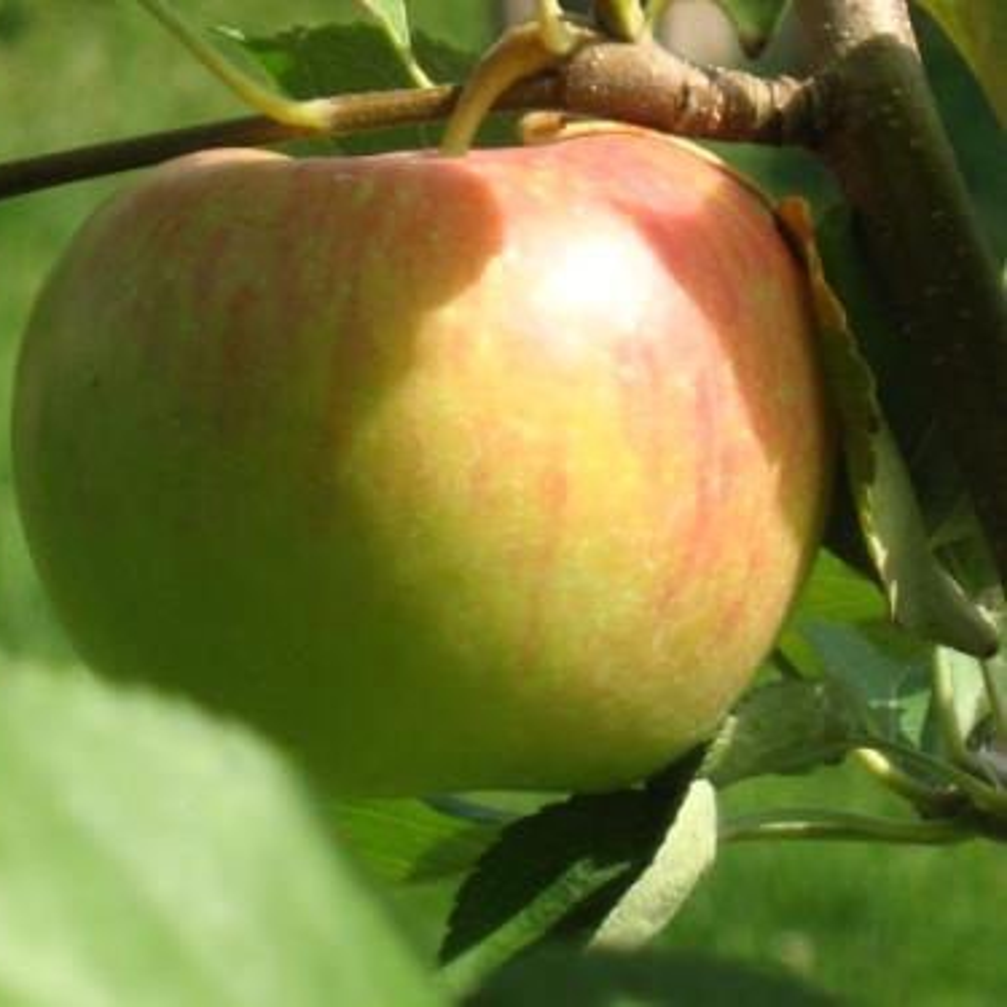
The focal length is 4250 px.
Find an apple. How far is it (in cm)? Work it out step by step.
Position in the image: (433, 449)
Edges: (14, 433), (828, 465)
Apparent size = √((828 − 14)² + (465 − 433)²) = 815 px
Real size ≈ 7.5 cm
Distance = focal length × real size ÷ apparent size = 4250 × 7.5 ÷ 815 = 39.1 cm
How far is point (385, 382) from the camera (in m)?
0.385
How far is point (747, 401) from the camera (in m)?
0.396
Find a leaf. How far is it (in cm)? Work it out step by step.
Position in the image: (882, 479)
Edges: (785, 200), (951, 645)
Apparent size = √((951 − 785)² + (645 − 200)²) = 475 px
Real size ≈ 4.5 cm
Distance = focal length × real size ÷ apparent size = 4250 × 4.5 ÷ 475 = 40.3 cm
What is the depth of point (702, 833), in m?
0.403
